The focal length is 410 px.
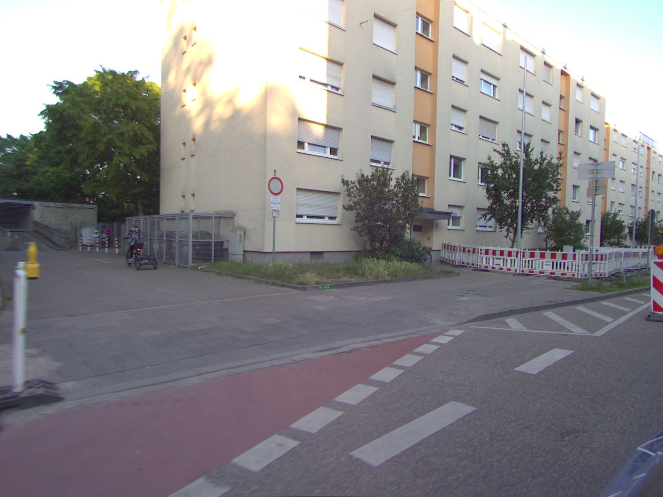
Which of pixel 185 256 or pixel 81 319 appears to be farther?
pixel 185 256

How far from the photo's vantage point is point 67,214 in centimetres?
3816

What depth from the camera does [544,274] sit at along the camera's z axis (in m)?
17.9

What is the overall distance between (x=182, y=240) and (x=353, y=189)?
24.5 feet

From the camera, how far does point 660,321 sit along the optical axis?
8.13 metres

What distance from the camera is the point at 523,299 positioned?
10461 millimetres

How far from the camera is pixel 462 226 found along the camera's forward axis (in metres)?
24.8

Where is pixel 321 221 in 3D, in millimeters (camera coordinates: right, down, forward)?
(-436, -1089, 17475)

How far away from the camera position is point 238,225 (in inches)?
680

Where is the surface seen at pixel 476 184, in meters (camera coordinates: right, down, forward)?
(8.82, -3.77, 25.28)

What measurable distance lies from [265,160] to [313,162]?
224 centimetres

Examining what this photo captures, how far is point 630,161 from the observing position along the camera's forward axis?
175 ft

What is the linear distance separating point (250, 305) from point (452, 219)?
1822cm

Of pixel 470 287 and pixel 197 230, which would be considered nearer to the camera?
pixel 470 287

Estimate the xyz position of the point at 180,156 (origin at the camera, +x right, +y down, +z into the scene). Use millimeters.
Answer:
(-8343, -4894, 22380)

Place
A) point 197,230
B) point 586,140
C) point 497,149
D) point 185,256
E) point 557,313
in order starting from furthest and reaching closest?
point 586,140, point 497,149, point 197,230, point 185,256, point 557,313

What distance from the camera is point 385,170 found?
17.7 meters

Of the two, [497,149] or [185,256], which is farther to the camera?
[497,149]

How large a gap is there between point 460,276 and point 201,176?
1304cm

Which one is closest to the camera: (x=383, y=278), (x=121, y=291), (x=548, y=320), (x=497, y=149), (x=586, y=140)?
(x=548, y=320)

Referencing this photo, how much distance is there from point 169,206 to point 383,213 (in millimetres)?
13531

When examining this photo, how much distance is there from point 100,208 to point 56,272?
31.1 metres

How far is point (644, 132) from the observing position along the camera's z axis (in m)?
56.3
